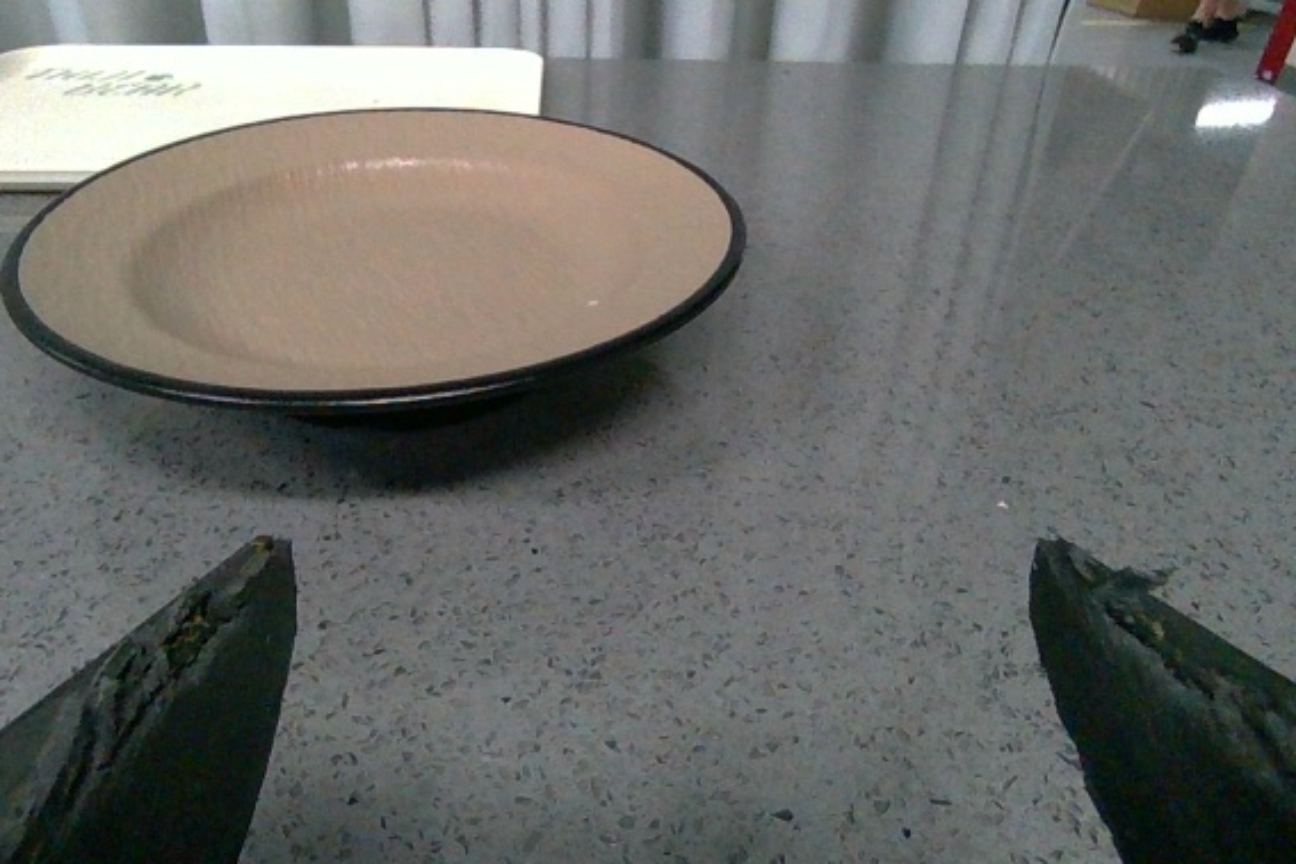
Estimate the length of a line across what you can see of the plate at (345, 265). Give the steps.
Real size ≈ 20.7 cm
Opposite edges: (2, 283), (743, 242)
Apparent size = √((743 - 2)² + (283 - 242)²) = 742 px
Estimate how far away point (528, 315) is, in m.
0.30
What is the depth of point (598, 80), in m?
0.64
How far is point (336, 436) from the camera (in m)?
0.27
